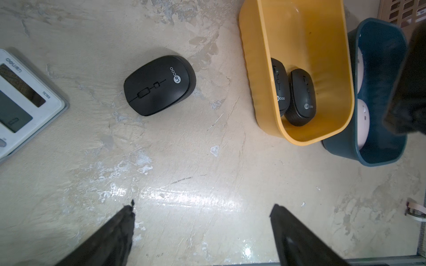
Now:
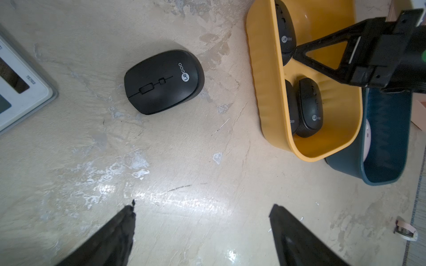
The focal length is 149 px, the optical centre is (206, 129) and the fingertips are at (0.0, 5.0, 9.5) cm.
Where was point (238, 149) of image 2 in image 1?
[234, 141]
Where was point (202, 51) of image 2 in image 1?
[193, 53]
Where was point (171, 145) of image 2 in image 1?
[170, 142]
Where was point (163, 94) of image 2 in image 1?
[158, 96]
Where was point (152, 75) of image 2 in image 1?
[147, 81]
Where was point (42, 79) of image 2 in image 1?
[55, 93]
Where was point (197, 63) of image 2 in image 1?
[188, 66]
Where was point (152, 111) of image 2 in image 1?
[150, 113]
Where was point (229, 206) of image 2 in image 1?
[229, 195]
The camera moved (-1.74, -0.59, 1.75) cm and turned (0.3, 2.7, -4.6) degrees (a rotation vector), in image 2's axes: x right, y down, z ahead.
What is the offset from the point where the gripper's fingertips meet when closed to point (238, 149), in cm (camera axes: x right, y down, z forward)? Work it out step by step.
In image 1: (234, 141)
Lens distortion: small
With the camera's turn undone = (234, 141) rotated by (-0.3, -2.7, 4.6) degrees = (226, 144)
Shift in x = 226 - 238 = -12 px
Pixels from centre = 226 - 206 = 20 px
Depth = (focal length · move right - pixels from centre · move ahead) / shift = (149 · (-1.74) - 20 · 1.75) / (-12) = (-259.26 - 35) / (-12) = -294.26 / (-12) = 24.5 cm
Right of the camera ≈ 5.2 cm
Down from the camera ≈ 3.1 cm
From the fingertips = (right, down, depth) - fingertips = (5.2, 3.1, 24.5) - (0.0, 5.0, 9.5) = (5.2, -1.9, 15.0) cm
Between the fingers? no
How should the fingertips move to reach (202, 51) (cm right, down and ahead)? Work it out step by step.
In image 1: (193, 53)
Lens distortion: small, but non-square pixels can throw off triangulation
Depth ≈ 21.0 cm
Right of the camera ≈ -0.6 cm
Down from the camera ≈ -10.3 cm
From the fingertips = (right, down, depth) - fingertips = (-0.6, -10.3, 21.0) - (0.0, 5.0, 9.5) = (-0.6, -15.3, 11.5) cm
Between the fingers? no
